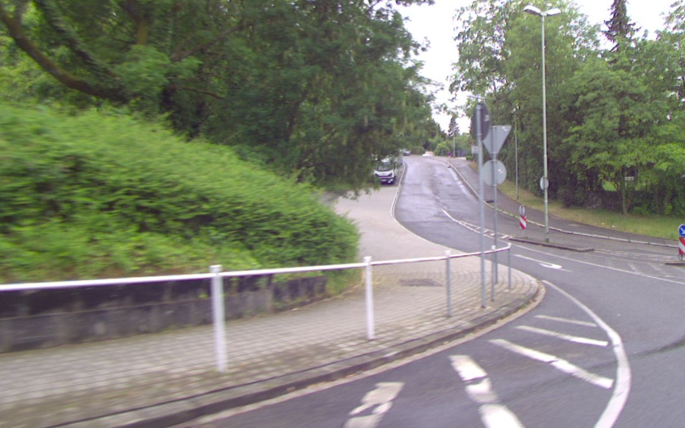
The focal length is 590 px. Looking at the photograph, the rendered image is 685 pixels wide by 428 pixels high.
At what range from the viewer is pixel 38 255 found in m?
6.64

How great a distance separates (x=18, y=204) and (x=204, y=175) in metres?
2.44

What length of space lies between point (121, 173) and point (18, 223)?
1259 mm

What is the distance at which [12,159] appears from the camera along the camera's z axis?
270 inches

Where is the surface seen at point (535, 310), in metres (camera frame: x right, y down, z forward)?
(3.31, 1.59, 9.73)

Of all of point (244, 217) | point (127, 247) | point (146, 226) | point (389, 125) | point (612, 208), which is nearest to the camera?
point (127, 247)

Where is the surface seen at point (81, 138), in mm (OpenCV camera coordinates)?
(-3283, -919, 7927)

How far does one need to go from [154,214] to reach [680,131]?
32.9m

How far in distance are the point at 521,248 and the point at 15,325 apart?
20439mm

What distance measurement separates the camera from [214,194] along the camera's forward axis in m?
8.69

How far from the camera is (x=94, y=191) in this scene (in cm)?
760

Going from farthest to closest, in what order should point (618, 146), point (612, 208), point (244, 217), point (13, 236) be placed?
point (612, 208) → point (618, 146) → point (244, 217) → point (13, 236)

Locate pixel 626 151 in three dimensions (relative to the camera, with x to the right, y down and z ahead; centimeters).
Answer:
(1685, -358, 3335)

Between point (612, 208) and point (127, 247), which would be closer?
point (127, 247)

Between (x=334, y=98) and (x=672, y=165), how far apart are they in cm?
2514

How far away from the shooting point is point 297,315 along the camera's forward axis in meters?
8.46

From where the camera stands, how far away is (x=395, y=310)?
894 cm

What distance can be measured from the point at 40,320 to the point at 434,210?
35486mm

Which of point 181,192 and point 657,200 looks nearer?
point 181,192

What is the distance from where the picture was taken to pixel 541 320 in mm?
8660

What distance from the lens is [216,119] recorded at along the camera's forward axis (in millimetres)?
17116

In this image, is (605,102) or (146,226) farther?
(605,102)

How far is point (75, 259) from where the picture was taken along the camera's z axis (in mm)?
6874
